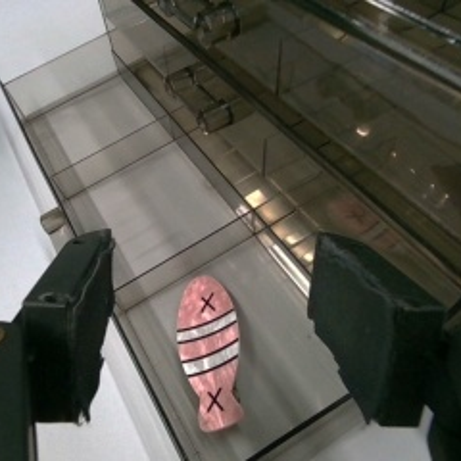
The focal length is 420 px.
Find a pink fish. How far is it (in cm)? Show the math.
Location: (206, 319)
Edges: (205, 277), (212, 430)
Span in pixels = sqrt((212 - 205)^2 + (430 - 277)^2) = 153 px
Real span ≈ 5.6 cm
Depth = focal length * real span / span in pixels = 420 * 5.6 / 153 = 15.4 cm
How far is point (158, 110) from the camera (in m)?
0.223
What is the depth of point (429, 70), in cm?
7.5
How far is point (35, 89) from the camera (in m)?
0.240
